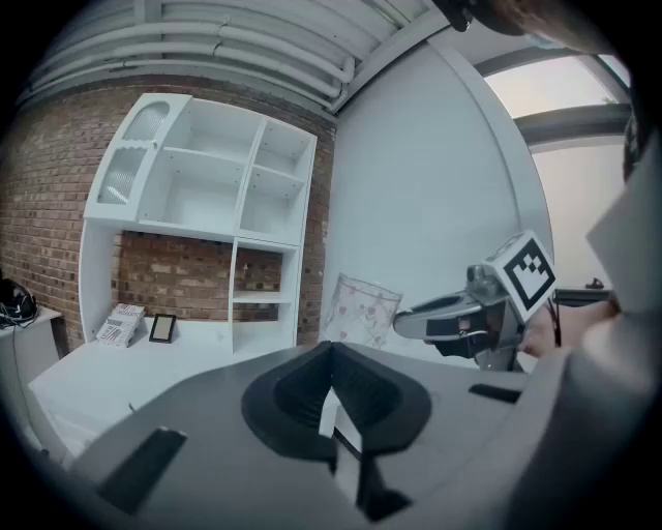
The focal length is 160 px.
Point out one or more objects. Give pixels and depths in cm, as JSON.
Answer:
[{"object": "cup", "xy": [359, 312], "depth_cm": 16.7}]

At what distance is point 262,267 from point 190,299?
1.499ft

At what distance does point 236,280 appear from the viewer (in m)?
0.83

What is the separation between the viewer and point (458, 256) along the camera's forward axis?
19.76 inches

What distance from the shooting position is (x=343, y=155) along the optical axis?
111.0 cm

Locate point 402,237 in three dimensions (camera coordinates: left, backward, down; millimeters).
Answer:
(-341, -701, -131)

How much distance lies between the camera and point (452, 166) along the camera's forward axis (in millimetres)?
510

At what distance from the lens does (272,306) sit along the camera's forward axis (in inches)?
37.29

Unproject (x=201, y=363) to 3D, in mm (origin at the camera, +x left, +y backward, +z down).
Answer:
(559, -488, 426)

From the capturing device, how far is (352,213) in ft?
3.24

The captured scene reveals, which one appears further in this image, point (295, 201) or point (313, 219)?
point (313, 219)

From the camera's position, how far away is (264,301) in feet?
2.08

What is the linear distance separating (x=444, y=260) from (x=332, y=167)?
1.14 meters

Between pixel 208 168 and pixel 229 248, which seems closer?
pixel 208 168

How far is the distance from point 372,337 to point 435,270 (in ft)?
1.82

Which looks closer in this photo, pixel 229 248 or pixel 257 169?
pixel 257 169

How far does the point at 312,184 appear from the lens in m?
1.11

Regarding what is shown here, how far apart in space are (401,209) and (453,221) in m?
0.26
